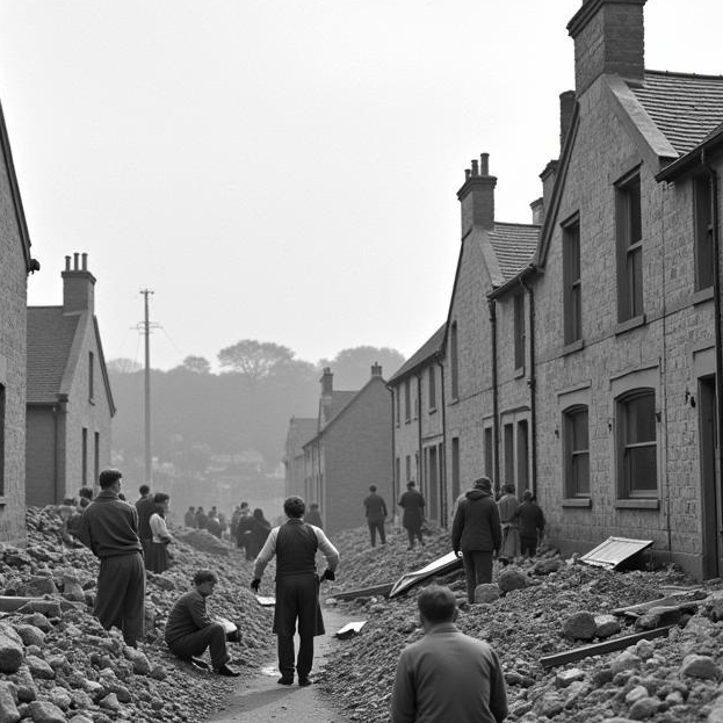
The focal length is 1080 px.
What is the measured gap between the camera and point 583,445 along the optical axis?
1856 centimetres

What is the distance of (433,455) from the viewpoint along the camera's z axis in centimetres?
3204

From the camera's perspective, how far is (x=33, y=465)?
27.7 metres

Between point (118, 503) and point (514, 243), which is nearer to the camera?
point (118, 503)

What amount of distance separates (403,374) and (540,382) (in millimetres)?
15815

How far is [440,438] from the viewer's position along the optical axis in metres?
30.6

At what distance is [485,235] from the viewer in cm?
2651

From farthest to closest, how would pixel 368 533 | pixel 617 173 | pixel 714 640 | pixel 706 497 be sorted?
pixel 368 533 → pixel 617 173 → pixel 706 497 → pixel 714 640

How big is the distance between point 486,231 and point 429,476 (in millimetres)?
8671

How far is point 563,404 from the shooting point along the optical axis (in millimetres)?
18905

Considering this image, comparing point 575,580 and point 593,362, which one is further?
point 593,362

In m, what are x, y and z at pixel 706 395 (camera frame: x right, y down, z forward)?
(4.40, 0.44, 14.01)

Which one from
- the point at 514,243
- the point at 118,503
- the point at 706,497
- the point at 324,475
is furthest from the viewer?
the point at 324,475

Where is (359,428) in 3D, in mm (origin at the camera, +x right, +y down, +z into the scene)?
(-100, 2860, 45696)

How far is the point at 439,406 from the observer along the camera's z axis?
30.9 meters

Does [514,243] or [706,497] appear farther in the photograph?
[514,243]

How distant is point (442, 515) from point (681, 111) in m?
15.0

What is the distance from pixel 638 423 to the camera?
53.3 feet

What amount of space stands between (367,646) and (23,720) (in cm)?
656

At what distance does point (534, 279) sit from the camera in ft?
68.4

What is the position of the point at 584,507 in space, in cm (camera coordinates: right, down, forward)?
(364, 239, 1766)

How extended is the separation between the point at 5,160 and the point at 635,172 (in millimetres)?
10305

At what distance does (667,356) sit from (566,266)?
473cm
